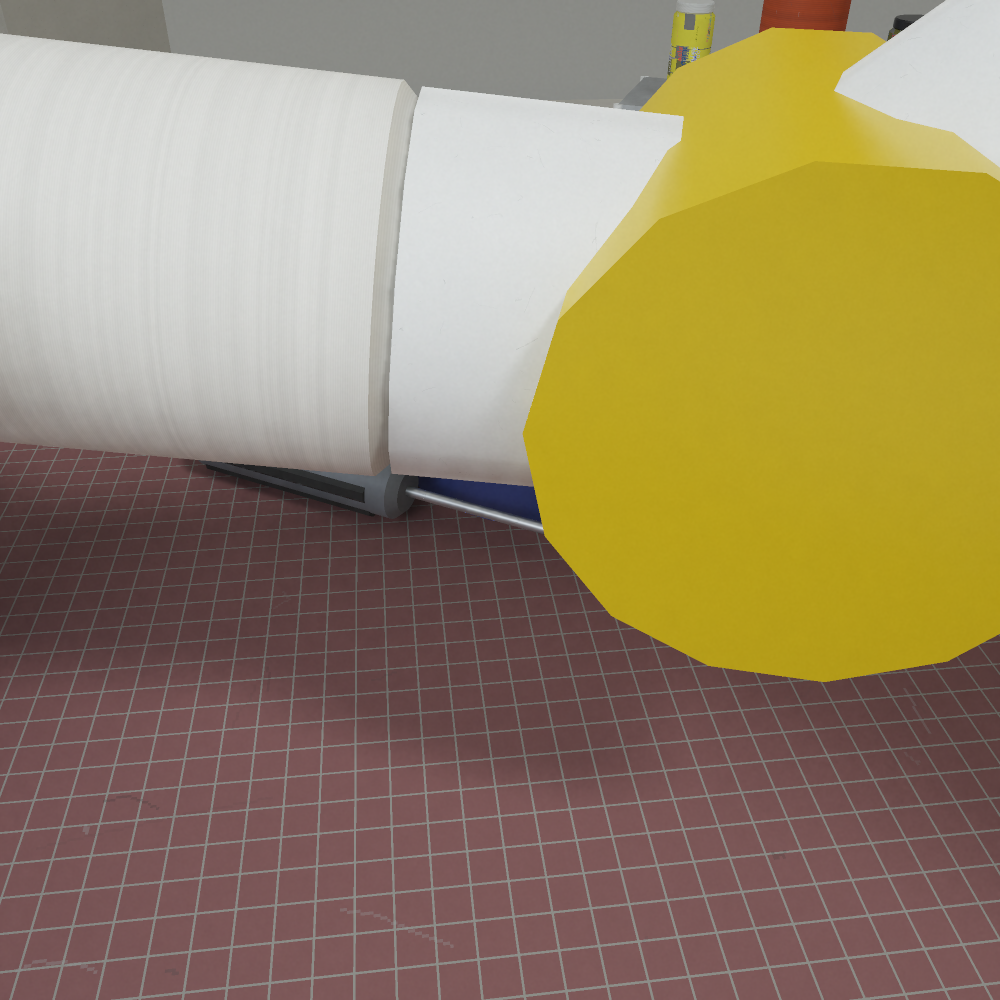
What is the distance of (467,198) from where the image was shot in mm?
135

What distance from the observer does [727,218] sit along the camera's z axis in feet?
0.378

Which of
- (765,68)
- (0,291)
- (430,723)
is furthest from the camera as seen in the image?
(430,723)

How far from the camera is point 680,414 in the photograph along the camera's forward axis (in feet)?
0.433

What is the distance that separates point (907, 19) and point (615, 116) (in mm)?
1567

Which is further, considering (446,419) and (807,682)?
(807,682)

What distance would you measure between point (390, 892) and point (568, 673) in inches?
2.97

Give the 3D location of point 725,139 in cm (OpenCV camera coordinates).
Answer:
(3.2, -5.1, 13.3)

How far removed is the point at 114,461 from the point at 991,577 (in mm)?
283

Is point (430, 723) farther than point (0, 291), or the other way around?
point (430, 723)

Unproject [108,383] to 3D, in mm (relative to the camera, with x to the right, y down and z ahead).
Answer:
(-58, -17, 140)

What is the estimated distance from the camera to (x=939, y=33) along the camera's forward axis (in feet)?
0.421

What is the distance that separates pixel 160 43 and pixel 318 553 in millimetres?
5668

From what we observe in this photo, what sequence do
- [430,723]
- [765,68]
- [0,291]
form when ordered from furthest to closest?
[430,723], [765,68], [0,291]

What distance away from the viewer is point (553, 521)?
0.147m

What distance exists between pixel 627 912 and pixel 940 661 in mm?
87

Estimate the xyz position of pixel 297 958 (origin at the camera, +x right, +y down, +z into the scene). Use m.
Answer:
(-0.040, 0.091, 0.186)

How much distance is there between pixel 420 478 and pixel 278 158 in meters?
0.187

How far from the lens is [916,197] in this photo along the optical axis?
0.110 m

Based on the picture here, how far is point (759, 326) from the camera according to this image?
12.3 centimetres

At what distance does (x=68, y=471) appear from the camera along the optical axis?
324mm

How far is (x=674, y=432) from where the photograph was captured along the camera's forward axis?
134 millimetres
